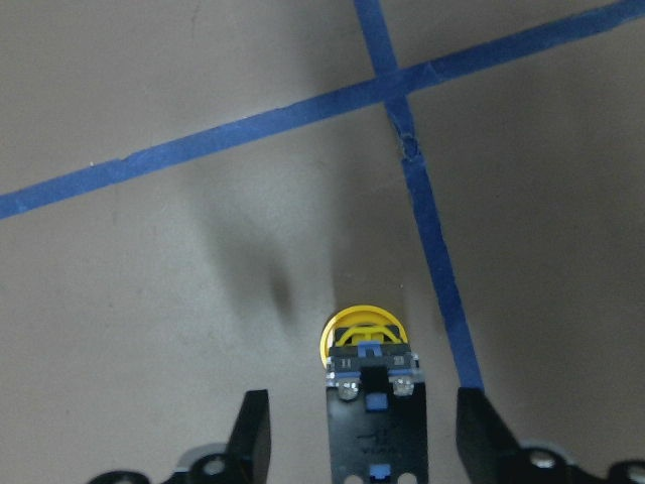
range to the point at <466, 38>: 20 cm
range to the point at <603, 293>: 21 cm
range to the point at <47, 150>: 20 cm
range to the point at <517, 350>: 21 cm
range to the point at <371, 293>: 21 cm
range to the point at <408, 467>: 14 cm
